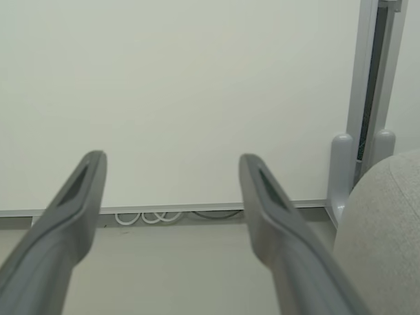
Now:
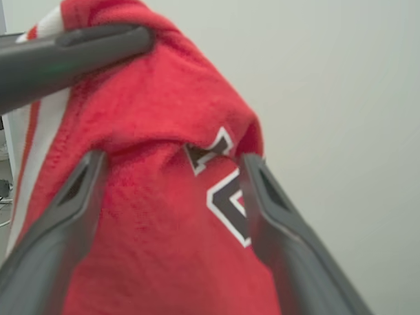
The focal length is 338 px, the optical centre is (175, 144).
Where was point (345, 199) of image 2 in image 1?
[227, 106]
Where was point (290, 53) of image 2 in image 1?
out of view
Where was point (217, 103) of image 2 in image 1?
moved
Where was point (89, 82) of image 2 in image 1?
moved
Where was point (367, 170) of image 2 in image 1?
[240, 76]
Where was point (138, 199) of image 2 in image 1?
moved
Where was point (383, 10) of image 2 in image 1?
out of view
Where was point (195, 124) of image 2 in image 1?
moved
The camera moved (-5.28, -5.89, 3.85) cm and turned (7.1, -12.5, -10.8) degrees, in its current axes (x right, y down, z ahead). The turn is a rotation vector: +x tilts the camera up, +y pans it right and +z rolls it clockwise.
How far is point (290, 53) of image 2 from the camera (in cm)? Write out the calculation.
Match in image 1: out of view, so can't triangulate
Estimated depth: about 55.2 cm
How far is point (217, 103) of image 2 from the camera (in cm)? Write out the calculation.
Match in image 1: it moved, so can't triangulate
Estimated depth: about 10.5 cm
